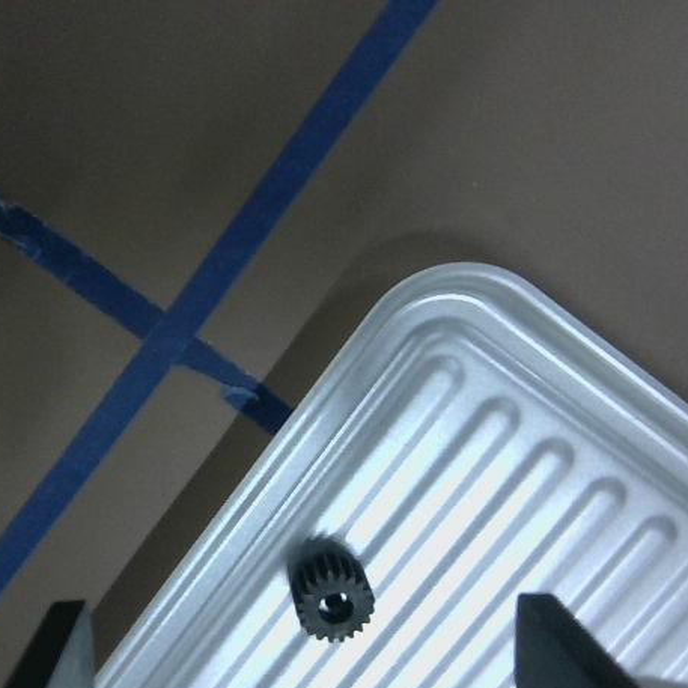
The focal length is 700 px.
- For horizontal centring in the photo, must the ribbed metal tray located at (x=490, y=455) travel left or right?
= left
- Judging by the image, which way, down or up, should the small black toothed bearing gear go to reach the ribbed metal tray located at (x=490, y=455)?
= up
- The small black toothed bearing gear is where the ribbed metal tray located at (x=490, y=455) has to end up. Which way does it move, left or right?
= left
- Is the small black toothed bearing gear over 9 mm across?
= Yes
